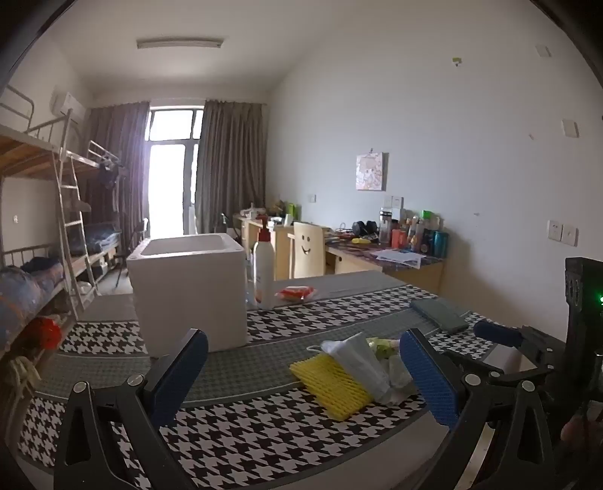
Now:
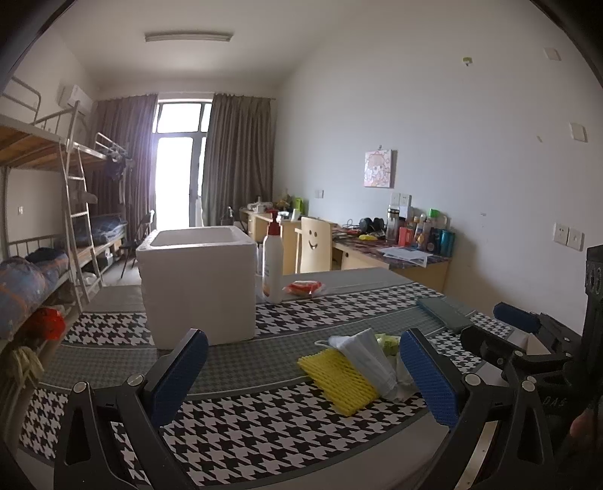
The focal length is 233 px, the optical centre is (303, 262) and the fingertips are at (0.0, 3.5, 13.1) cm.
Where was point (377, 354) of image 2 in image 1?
[369, 358]
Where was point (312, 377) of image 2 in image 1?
[304, 382]
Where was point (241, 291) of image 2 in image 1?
[232, 298]
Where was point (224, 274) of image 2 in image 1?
[215, 281]
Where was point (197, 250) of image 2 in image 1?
[187, 258]
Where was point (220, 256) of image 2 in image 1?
[210, 264]
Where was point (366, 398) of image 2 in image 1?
[360, 402]
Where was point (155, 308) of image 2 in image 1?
[147, 317]
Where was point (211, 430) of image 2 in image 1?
[205, 437]
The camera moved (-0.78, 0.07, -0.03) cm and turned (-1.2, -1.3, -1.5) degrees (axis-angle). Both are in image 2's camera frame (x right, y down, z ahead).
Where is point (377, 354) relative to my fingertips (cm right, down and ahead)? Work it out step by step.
In image 1: (369, 358)
Lens distortion: small
With the camera's turn undone = (369, 358) rotated by (1.2, 1.3, 1.5) degrees = (372, 355)
Shift in x = 372 - 377 = -5 px, too small to triangulate
Depth ≈ 26.7 cm
Right of the camera ≈ 9.3 cm
Down from the camera ≈ 11.6 cm
From the fingertips = (right, down, depth) - fingertips = (9.3, 11.6, 26.7) - (0.0, 3.5, 13.1) = (9.3, 8.1, 13.6) cm
Would the fingertips close on that exact spot? no
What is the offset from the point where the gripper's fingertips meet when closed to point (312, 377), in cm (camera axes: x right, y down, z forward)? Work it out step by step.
In image 1: (304, 382)
Lens distortion: small
With the camera's turn undone = (304, 382) rotated by (1.2, 1.3, 1.5) degrees = (306, 376)
Shift in x = 306 - 312 = -6 px, too small to triangulate
Depth ≈ 27.2 cm
Right of the camera ≈ 1.1 cm
Down from the camera ≈ 14.6 cm
From the fingertips = (right, down, depth) - fingertips = (1.1, 14.6, 27.2) - (0.0, 3.5, 13.1) = (1.1, 11.1, 14.1) cm
Would the fingertips close on that exact spot? no
